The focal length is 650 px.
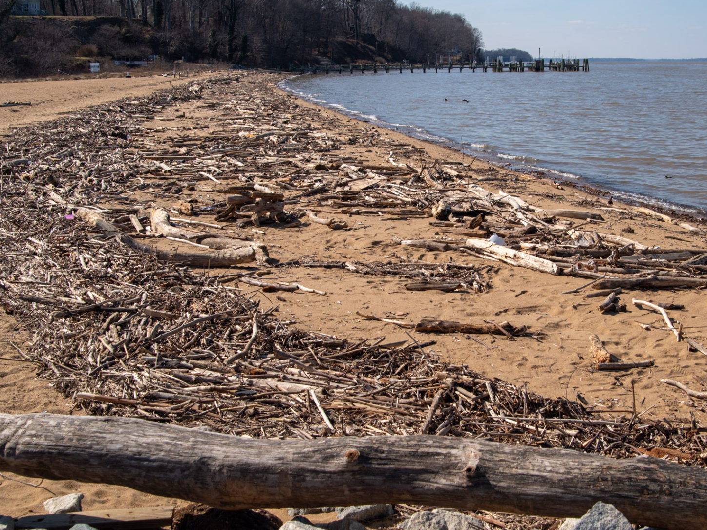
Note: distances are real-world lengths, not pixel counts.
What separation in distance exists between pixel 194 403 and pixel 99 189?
8081mm

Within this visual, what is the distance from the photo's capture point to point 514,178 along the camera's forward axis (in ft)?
48.5

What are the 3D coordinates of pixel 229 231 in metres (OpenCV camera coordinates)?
(-1.74, -0.48, 9.40)

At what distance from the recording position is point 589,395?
496cm

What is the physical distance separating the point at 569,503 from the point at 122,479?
223 cm

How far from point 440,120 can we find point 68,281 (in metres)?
27.5

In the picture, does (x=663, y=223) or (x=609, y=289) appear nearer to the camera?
(x=609, y=289)

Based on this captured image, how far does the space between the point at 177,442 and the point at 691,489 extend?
2466mm

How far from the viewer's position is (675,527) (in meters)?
2.81

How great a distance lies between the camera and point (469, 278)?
7.47m

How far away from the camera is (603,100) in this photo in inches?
1840

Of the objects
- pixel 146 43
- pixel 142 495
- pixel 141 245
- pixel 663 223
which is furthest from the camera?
pixel 146 43

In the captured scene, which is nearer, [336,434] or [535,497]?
[535,497]

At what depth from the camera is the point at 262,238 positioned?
30.4 ft

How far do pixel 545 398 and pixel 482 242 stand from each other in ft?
13.1

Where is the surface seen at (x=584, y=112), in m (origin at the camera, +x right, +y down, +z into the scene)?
(13.52, -8.92, 36.44)

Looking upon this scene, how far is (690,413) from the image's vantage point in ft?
15.3

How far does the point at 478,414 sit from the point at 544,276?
11.6 ft

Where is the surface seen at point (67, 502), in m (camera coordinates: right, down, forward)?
(-1.51, 1.26, 3.65)

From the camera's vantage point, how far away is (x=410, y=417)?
174 inches

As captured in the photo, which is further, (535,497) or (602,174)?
(602,174)

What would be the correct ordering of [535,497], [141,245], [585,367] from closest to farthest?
[535,497] < [585,367] < [141,245]

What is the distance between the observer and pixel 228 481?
3272 mm
